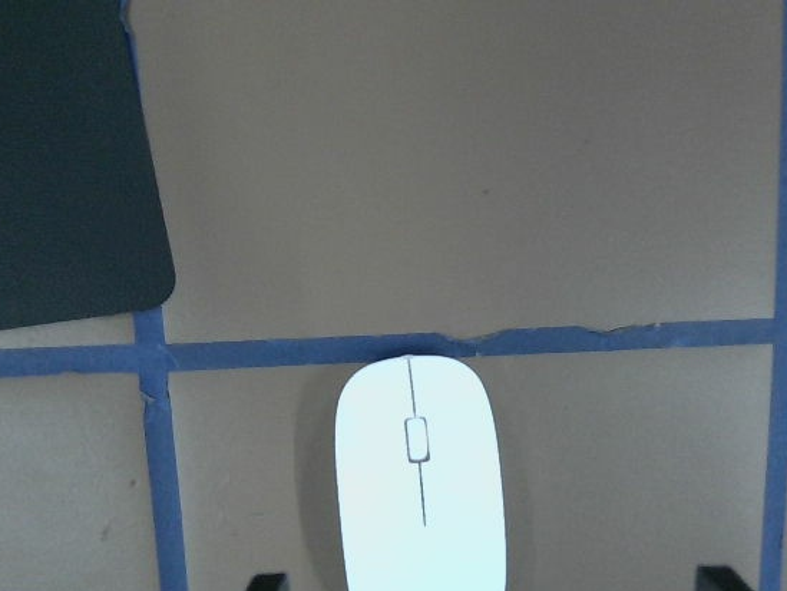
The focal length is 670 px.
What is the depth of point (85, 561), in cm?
24.6
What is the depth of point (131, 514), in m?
0.245
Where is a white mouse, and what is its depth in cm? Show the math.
Location: (415, 445)
Endpoints: (339, 507), (502, 495)
Span in pixels = sqrt((502 - 339)^2 + (507 - 495)^2) = 163 px
Actual span ≈ 5.7 cm
Distance from the camera = focal length * actual span / span in pixels = 670 * 5.7 / 163 = 23.4 cm
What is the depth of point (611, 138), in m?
0.243
